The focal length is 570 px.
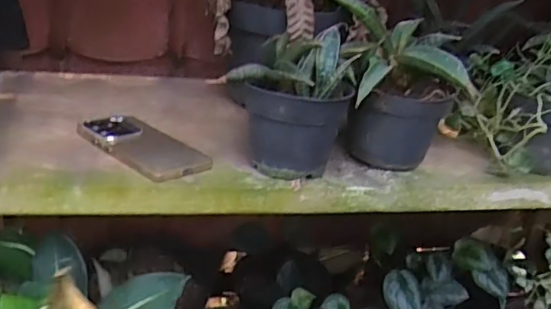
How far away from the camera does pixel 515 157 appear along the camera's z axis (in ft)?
2.189

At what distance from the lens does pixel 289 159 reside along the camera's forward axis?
2.006 feet

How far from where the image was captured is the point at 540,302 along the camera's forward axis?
77.6cm

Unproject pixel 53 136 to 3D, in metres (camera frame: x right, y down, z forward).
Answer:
(-0.254, -0.021, 0.652)

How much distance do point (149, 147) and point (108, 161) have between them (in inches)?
2.18

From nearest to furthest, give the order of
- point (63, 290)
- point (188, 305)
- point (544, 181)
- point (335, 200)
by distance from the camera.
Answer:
point (63, 290) → point (335, 200) → point (544, 181) → point (188, 305)

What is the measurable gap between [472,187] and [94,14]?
2.281 feet

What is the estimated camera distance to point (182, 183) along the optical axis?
58.3cm

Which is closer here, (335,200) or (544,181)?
(335,200)

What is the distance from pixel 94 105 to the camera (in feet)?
2.500

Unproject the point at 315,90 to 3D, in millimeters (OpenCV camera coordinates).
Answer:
(41, -65, 580)

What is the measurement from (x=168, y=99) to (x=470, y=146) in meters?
0.425

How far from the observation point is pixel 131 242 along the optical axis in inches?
36.97

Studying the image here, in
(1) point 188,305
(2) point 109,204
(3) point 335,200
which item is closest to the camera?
(2) point 109,204

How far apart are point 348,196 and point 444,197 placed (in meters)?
0.119

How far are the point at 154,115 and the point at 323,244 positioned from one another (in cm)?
44.0

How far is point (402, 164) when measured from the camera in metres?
0.670

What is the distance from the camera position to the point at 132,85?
0.851m

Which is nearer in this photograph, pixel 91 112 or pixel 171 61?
pixel 91 112

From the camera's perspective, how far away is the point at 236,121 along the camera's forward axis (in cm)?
76.6

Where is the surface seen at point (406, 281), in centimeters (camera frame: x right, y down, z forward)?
(22.0, 21.2, 95.2)

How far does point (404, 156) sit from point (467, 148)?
147 millimetres

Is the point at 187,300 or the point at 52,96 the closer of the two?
the point at 52,96
